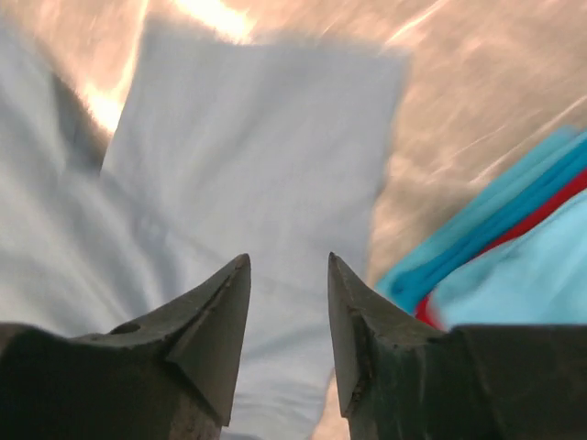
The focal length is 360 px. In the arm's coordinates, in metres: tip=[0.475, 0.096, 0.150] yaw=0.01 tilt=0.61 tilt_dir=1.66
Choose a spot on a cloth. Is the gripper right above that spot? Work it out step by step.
Cloth: pixel (249, 150)
Spot straight below the gripper: (305, 195)
Error right in the picture ≈ -0.043 m
Error up in the picture ≈ 0.034 m
Picture right, in the arm's axes = (cos(yaw), sin(yaw)) = (cos(0.01), sin(0.01)) = (1.000, 0.010)
Picture up, in the arm's axes = (-sin(yaw), cos(yaw)) = (-0.010, 1.000)
Move = error right × picture right + error up × picture up = -0.043 × (1.000, 0.010) + 0.034 × (-0.010, 1.000) = (-0.043, 0.034) m
New position = tip + move = (0.475, 0.096) + (-0.043, 0.034) = (0.432, 0.130) m
Distance to move = √((-0.043)² + 0.034²) = 0.055 m
Lined up (within 0.02 m)? 0.055 ≥ 0.02, so no
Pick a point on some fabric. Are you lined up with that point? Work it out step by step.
Fabric: pixel (526, 281)
Spot straight below the gripper: (305, 195)
Error right in the picture ≈ 0.139 m
Error up in the picture ≈ -0.038 m
Picture right, in the arm's axes = (cos(yaw), sin(yaw)) = (cos(0.01), sin(0.01)) = (1.000, 0.010)
Picture up, in the arm's axes = (-sin(yaw), cos(yaw)) = (-0.010, 1.000)
Move = error right × picture right + error up × picture up = 0.139 × (1.000, 0.010) + (-0.038) × (-0.010, 1.000) = (0.139, -0.037) m
New position = tip + move = (0.475, 0.096) + (0.139, -0.037) = (0.614, 0.059) m
Distance to move = √(0.139² + (-0.037)²) = 0.144 m
Lined up (within 0.02 m)? 0.144 ≥ 0.02, so no
